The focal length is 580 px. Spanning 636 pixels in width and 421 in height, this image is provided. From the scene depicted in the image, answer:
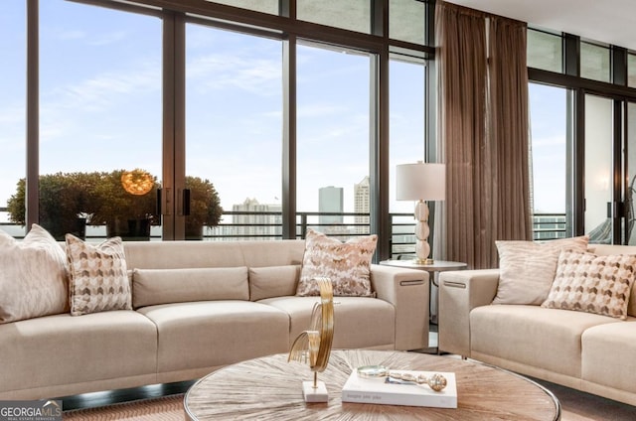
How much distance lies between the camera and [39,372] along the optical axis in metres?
2.62

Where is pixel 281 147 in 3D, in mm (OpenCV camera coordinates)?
(-293, -511, 4656)

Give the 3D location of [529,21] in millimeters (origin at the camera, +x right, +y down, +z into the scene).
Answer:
(2068, -1854, 5637)

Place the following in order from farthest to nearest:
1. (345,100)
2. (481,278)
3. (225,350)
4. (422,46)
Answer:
1. (345,100)
2. (422,46)
3. (481,278)
4. (225,350)

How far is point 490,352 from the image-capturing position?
3.43 metres

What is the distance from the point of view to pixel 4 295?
2.75m

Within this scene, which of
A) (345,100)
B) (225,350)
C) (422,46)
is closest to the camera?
(225,350)

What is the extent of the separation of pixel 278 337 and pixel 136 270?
3.10 feet

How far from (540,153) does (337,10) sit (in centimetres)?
287

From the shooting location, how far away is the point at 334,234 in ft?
20.9

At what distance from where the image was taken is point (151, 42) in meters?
4.28

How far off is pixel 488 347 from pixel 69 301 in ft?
7.85

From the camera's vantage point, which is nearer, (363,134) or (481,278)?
(481,278)

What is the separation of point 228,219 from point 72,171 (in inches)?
60.2

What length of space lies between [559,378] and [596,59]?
490cm

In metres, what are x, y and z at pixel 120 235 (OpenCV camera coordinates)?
(-1.47, 0.19, 4.30)

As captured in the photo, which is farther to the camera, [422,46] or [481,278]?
[422,46]

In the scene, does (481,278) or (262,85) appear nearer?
(481,278)

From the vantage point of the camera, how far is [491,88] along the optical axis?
5430mm

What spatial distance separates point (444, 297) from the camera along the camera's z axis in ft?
12.5

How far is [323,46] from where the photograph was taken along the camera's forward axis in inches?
191

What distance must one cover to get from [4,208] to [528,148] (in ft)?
15.0

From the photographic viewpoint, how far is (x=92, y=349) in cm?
274
